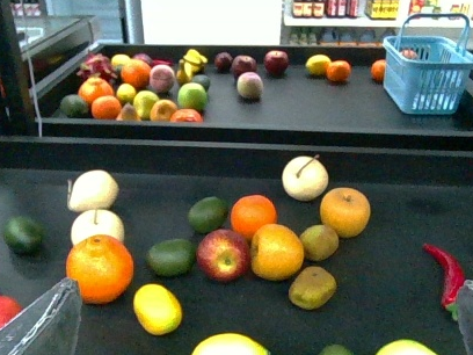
pixel of the apple - (223, 254)
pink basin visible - No.
